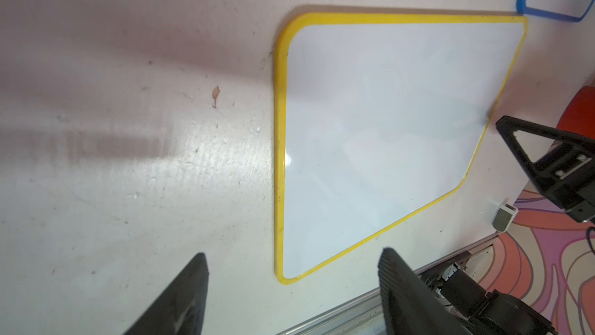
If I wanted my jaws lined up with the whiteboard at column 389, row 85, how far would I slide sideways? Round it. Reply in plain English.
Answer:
The left/right gap between the gripper fingers and the whiteboard at column 389, row 85 measures 3 inches to the right.
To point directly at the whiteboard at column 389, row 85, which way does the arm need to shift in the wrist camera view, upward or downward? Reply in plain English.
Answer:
In this camera frame, the fingers aim at the whiteboard at column 389, row 85 once they move up.
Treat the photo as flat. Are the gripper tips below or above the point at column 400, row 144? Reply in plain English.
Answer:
In the photo, the gripper tips are below the point at column 400, row 144.
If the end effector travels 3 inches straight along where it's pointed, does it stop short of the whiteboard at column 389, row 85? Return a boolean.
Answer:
True
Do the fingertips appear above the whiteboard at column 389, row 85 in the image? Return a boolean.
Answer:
False.
